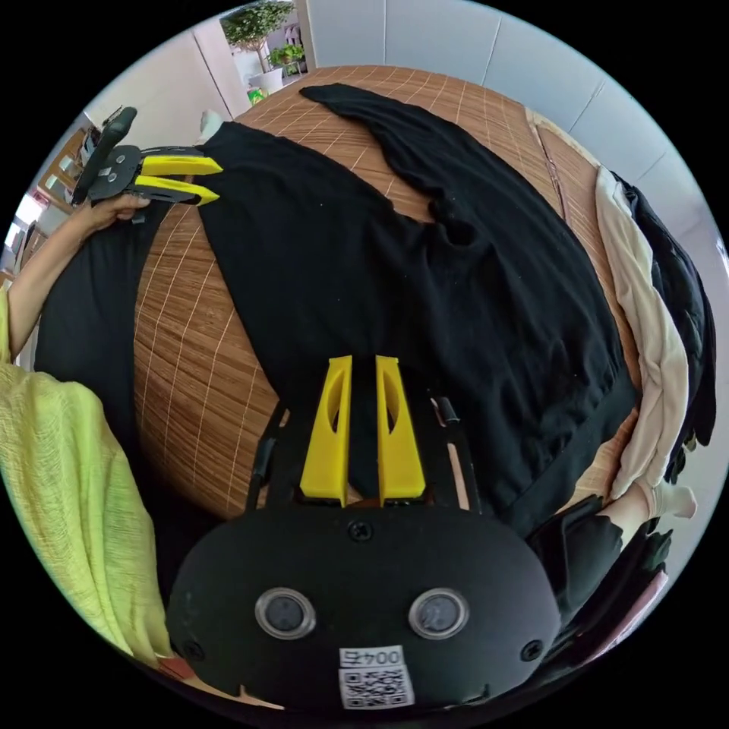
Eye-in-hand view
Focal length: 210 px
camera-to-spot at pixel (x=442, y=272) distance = 8.7 inches
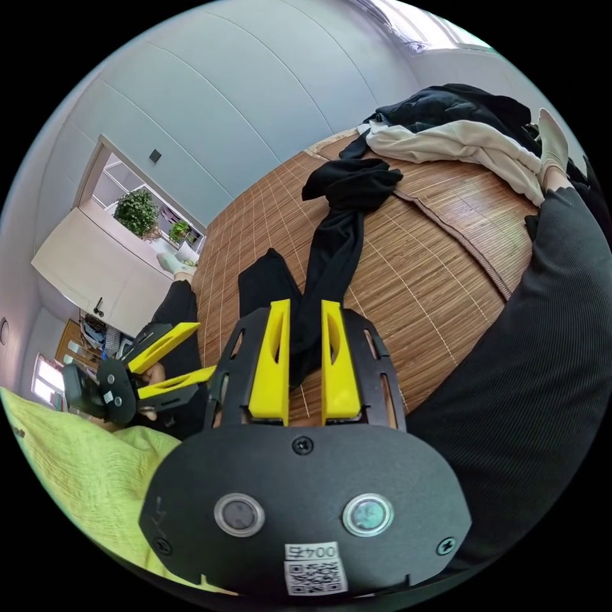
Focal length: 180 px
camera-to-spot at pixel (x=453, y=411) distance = 6.1 inches
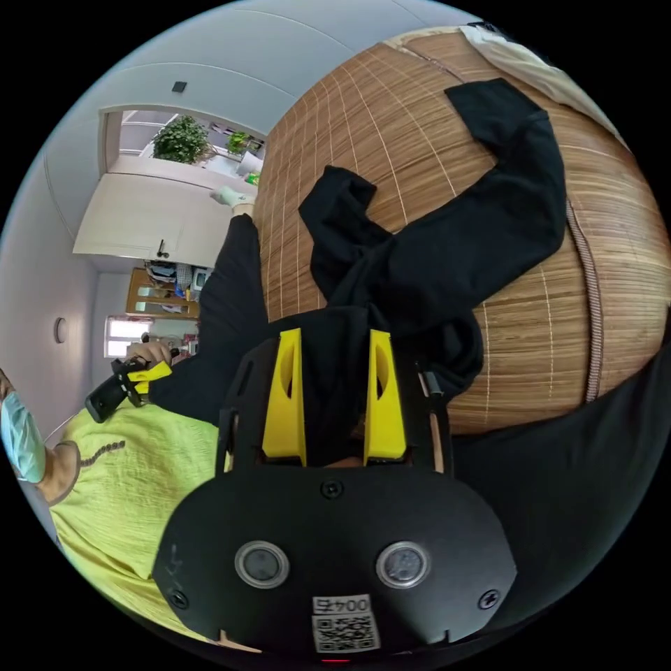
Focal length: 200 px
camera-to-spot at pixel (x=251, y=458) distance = 2.2 inches
